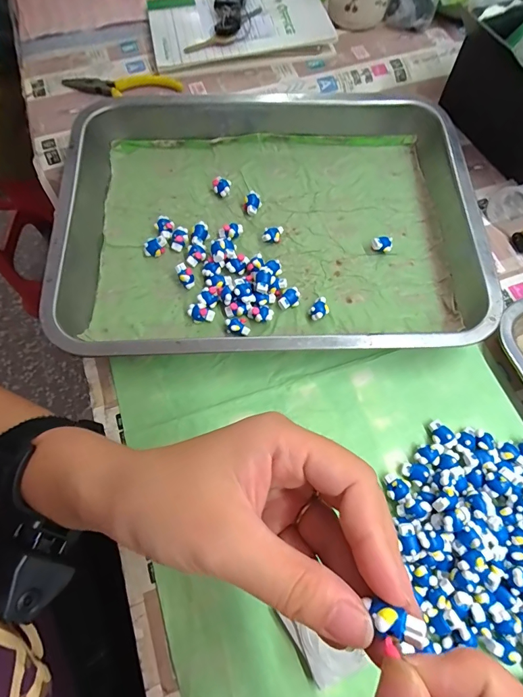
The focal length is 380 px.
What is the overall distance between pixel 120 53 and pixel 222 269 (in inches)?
12.01

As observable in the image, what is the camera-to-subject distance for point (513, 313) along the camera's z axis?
30.9 centimetres

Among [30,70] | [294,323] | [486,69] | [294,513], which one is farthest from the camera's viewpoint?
[30,70]

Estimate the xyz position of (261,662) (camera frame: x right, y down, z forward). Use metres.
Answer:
(0.000, 0.196, 0.230)

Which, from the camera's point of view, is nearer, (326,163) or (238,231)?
(238,231)

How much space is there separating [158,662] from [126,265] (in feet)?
0.991

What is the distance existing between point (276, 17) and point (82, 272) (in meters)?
0.348

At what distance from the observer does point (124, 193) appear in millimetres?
378

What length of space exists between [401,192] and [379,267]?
8.9cm

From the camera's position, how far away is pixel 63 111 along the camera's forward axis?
1.375 feet

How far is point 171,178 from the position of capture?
383 mm

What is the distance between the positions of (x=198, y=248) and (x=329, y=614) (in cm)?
29.0

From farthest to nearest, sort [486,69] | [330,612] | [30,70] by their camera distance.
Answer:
1. [30,70]
2. [486,69]
3. [330,612]

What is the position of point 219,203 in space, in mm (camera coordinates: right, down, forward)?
(-40, -140, 375)

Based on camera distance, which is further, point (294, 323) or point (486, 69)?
point (486, 69)

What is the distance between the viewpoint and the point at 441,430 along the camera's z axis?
0.280 m

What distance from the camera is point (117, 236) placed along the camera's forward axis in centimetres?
36.1

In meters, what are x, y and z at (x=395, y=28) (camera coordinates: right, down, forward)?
(0.153, -0.365, 0.444)

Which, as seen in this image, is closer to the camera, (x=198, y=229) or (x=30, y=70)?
(x=198, y=229)

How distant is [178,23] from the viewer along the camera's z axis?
41.5 cm

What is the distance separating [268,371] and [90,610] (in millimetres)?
225

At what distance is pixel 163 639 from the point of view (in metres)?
0.238

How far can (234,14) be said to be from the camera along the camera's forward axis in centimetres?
40.8
